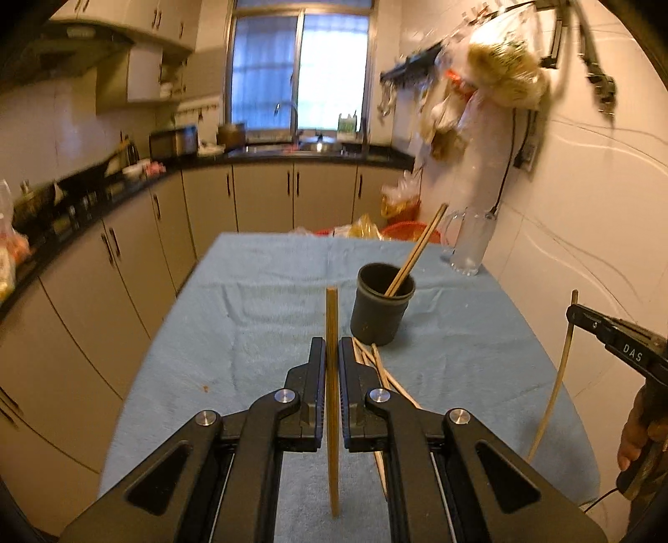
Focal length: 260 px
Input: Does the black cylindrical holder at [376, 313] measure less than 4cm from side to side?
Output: no
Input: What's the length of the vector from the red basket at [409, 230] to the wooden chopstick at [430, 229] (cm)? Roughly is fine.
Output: 73cm
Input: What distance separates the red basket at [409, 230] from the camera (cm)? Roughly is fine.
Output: 104cm
